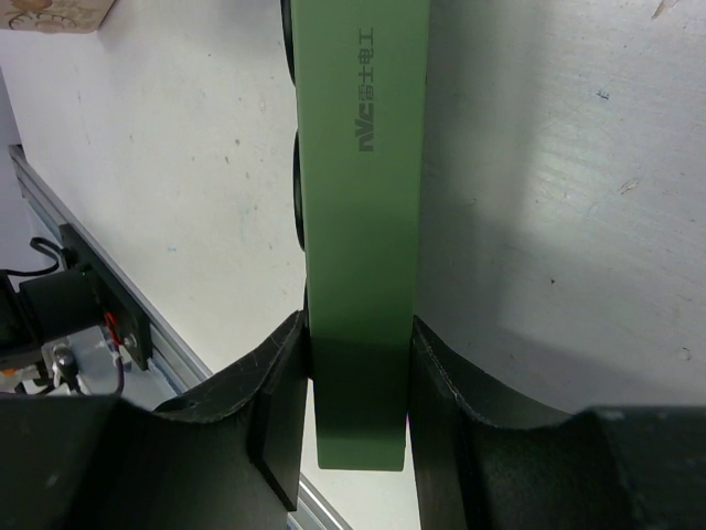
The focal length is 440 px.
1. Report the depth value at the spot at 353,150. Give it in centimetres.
10.5 cm.
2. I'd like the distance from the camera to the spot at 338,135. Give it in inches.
4.1 in.
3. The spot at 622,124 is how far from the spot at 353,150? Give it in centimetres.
6.2 cm.
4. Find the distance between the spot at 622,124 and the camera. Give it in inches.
3.9 in.
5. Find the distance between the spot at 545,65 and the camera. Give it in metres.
0.105 m.
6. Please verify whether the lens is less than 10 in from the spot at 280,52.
Yes.
